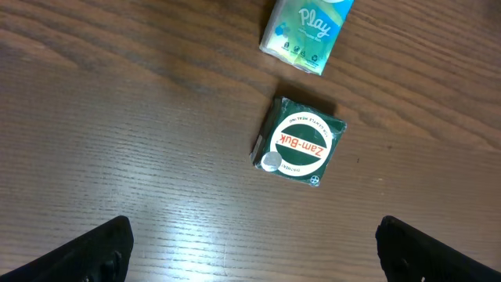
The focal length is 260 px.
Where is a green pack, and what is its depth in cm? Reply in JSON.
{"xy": [301, 132], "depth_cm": 20.6}
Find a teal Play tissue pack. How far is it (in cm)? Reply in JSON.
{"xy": [307, 20], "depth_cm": 18.0}
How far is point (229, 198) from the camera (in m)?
0.23
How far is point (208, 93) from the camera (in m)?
0.21
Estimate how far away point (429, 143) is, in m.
0.28
